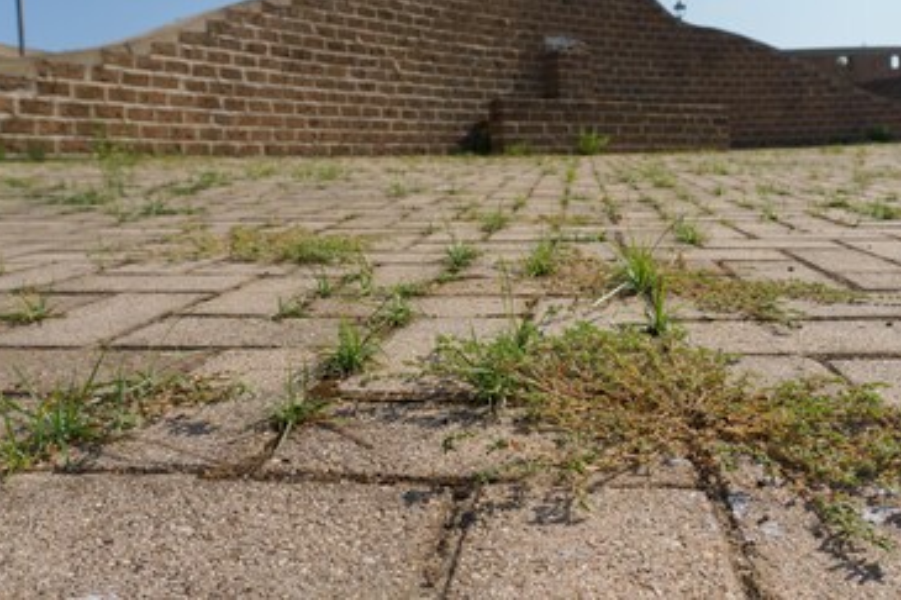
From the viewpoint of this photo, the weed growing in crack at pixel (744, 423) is 43cm away.
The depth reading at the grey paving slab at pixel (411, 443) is 42cm.
